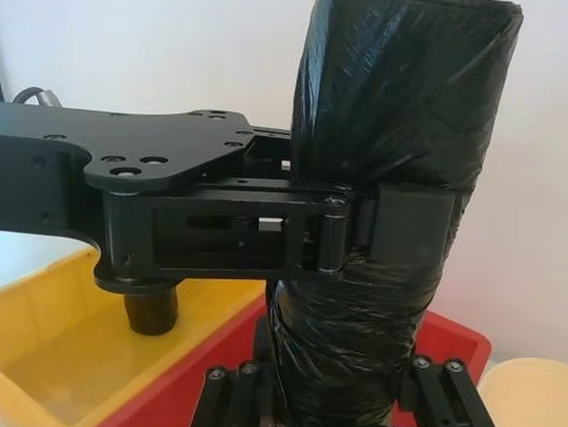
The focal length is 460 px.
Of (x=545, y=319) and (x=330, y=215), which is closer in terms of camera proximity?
(x=330, y=215)

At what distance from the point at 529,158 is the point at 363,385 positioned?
0.301m

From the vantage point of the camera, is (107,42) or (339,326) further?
(107,42)

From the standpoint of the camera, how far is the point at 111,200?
93 mm

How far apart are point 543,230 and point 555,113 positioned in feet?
0.316

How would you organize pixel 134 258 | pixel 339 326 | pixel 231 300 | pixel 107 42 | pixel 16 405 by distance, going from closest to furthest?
pixel 134 258 → pixel 339 326 → pixel 16 405 → pixel 231 300 → pixel 107 42

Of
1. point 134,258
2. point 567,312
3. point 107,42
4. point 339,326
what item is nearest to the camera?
point 134,258

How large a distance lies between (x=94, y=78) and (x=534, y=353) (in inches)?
24.25

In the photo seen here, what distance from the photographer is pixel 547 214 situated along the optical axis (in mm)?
365

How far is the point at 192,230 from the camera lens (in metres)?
0.098

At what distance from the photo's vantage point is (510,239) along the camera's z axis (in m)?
0.390

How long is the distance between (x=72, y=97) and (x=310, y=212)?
0.667m

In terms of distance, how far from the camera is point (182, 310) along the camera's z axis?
0.471m

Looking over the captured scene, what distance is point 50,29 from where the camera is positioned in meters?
0.647

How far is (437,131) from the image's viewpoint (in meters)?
0.094

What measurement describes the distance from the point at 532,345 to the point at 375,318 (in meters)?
0.371

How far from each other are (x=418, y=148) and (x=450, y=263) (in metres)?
0.363

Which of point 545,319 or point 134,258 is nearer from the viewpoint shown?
point 134,258

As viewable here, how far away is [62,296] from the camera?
429 mm

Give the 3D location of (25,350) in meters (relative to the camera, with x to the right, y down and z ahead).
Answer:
(-0.224, 0.119, 0.408)

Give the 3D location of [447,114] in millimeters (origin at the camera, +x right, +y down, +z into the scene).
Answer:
(33, -20, 92)

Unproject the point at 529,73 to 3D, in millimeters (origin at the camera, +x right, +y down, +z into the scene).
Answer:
(186, -106, 340)

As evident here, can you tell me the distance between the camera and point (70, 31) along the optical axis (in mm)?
625
